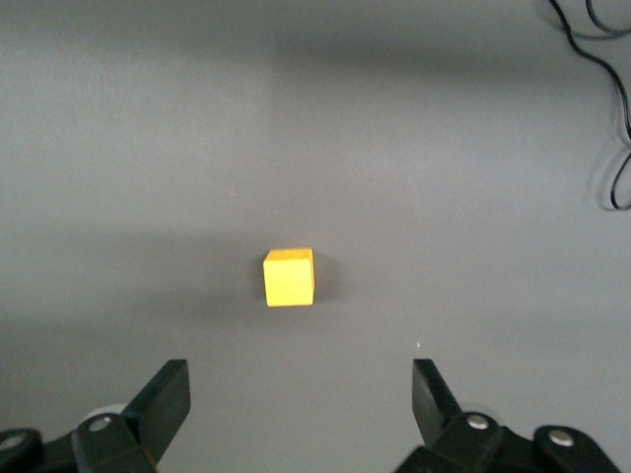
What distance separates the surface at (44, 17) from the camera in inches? Roughly 15.8 inches
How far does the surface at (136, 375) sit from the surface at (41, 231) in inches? Roughly 8.4 inches
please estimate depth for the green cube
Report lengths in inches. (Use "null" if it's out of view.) null
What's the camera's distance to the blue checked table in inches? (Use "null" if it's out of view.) null
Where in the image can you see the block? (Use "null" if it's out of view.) (289, 277)
